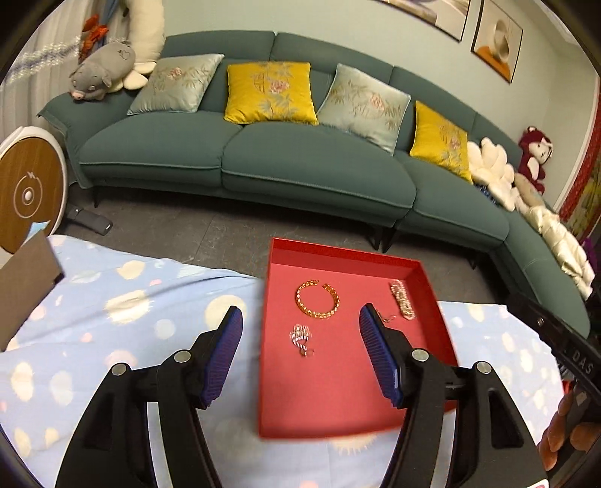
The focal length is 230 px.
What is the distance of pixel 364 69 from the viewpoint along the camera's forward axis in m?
0.97

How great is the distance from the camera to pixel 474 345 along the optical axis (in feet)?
0.96

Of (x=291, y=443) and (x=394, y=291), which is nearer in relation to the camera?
(x=291, y=443)

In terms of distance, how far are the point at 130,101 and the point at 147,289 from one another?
1.18 meters

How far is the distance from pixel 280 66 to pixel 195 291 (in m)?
1.10

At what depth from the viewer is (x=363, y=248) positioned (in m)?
1.02

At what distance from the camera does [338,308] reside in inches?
11.99

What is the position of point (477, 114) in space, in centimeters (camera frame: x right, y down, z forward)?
(123.8, -97.2, 106.2)

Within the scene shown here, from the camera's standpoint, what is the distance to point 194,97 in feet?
2.61

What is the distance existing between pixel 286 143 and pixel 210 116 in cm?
40.2

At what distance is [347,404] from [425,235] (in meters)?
0.88

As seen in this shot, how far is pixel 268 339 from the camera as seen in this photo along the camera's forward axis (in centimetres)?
24.9

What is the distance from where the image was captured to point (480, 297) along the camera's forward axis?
97.2 cm

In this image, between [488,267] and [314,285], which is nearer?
[314,285]

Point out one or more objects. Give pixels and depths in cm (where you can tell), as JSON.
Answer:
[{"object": "pearl bracelet", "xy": [402, 300]}, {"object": "red tray", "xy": [338, 255], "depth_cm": 32.6}, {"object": "silver ornament", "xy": [301, 336], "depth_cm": 26.1}, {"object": "cardboard box", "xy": [26, 274]}, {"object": "gold bracelet", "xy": [317, 300]}, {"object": "teal sofa", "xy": [301, 161], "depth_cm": 70.5}]

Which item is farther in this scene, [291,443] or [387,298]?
[387,298]

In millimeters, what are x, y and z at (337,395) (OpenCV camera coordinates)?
(39, 156, 218)

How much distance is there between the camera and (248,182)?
716 mm
